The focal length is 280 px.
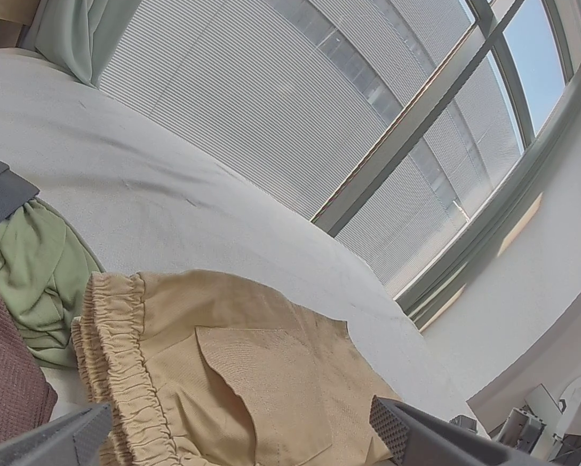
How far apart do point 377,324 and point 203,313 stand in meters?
0.69

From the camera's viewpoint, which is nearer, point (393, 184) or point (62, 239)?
point (62, 239)

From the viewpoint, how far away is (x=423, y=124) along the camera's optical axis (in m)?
1.29

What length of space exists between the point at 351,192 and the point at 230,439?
1.43 m

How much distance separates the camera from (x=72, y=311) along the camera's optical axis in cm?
14.2

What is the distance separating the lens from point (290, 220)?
41.32 inches

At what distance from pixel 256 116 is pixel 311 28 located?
43.9 centimetres

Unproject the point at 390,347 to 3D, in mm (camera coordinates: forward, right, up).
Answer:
(685, 274, -291)

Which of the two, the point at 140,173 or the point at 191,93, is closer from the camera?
the point at 140,173

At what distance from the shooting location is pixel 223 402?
0.15m

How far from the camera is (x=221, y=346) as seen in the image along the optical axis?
18.8 centimetres

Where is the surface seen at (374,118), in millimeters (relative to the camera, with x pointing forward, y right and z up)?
(1379, 437, 581)

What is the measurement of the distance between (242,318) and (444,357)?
1985 mm

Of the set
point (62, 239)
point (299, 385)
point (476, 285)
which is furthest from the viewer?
point (476, 285)

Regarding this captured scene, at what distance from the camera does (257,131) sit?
3.910ft

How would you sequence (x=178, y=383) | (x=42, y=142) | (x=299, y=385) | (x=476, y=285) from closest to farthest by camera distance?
1. (x=178, y=383)
2. (x=299, y=385)
3. (x=42, y=142)
4. (x=476, y=285)

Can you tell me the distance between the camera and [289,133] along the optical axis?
1.26 metres

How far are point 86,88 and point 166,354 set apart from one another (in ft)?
3.05

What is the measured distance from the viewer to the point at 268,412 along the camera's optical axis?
155mm

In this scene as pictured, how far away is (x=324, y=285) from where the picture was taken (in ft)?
2.24

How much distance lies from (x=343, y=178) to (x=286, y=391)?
1.42 m

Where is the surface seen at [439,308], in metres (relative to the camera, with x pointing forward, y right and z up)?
(1.859, 1.089, -0.509)
